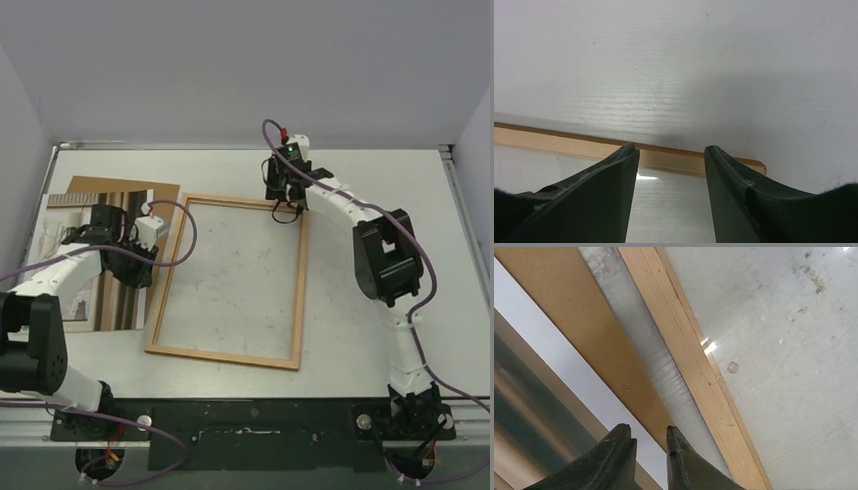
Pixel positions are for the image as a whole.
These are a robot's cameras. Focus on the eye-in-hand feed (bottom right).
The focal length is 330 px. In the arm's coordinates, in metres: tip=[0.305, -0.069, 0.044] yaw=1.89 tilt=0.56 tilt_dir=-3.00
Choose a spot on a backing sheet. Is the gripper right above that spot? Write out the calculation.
Backing sheet: pixel (546, 293)
Spot straight below the gripper: (644, 406)
Offset right in the image ~ -0.046 m
Offset up in the image ~ 0.061 m
Image right, in the arm's axes = (cos(yaw), sin(yaw)) = (cos(1.89), sin(1.89)) = (-0.314, 0.949)
Image up, in the arm's axes = (-sin(yaw), cos(yaw)) = (-0.949, -0.314)
Move = offset right * image right + offset up * image up = -0.046 * (-0.314, 0.949) + 0.061 * (-0.949, -0.314) = (-0.043, -0.063) m
Goal = tip + move = (0.305, -0.069) + (-0.043, -0.063) = (0.262, -0.132) m
Length of the move = sqrt((-0.043)**2 + (-0.063)**2) = 0.076 m
Lined up (within 0.02 m)? 0.076 >= 0.02, so no
